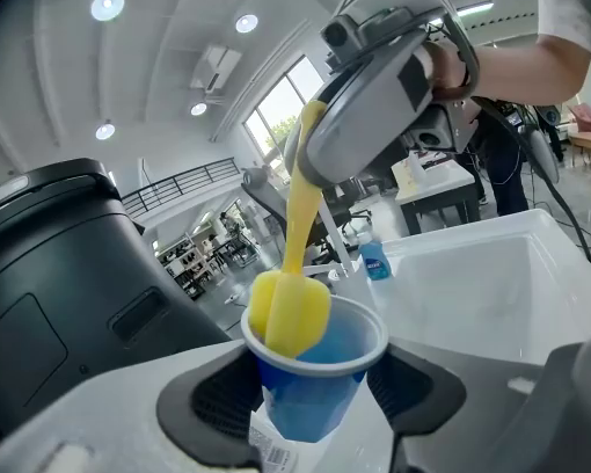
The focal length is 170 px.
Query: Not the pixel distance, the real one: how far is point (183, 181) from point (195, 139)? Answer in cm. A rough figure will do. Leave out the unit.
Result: 147
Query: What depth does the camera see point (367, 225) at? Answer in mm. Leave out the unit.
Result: 2374
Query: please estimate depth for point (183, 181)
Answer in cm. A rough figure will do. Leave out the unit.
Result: 501
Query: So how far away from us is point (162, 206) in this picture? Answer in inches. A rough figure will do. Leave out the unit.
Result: 177
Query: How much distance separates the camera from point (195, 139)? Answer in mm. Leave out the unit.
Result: 5096
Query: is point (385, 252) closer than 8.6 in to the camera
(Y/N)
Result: N
